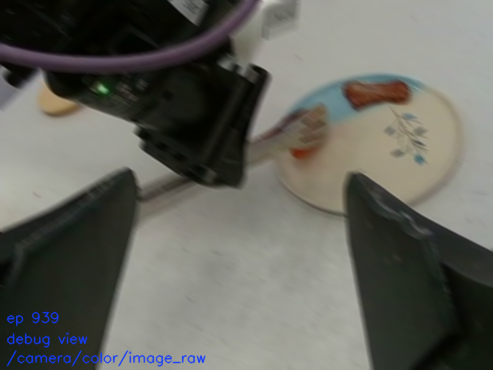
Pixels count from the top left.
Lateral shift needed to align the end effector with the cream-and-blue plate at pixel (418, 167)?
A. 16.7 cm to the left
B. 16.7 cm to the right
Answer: B.
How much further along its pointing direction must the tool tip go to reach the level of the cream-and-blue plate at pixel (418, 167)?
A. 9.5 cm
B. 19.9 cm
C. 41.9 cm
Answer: B.
